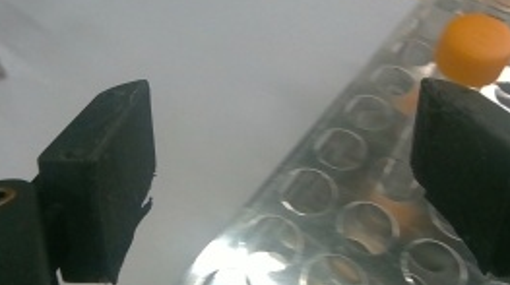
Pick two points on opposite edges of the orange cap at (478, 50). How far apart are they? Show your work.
Real size ≈ 1.9 cm
Edge pixels: (443, 33), (507, 65)
Size in the image = sqrt((507 - 443)^2 + (65 - 33)^2) = 72 px
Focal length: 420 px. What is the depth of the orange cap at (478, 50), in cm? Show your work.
Distance = focal length * real size / size in the image = 420 * 1.9 / 72 = 11.1 cm
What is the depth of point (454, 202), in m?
0.084
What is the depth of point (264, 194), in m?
0.150
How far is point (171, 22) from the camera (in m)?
0.326
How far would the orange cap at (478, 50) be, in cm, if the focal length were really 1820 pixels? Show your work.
Distance = focal length * real size / size in the image = 1820 * 1.9 / 72 = 48.0 cm
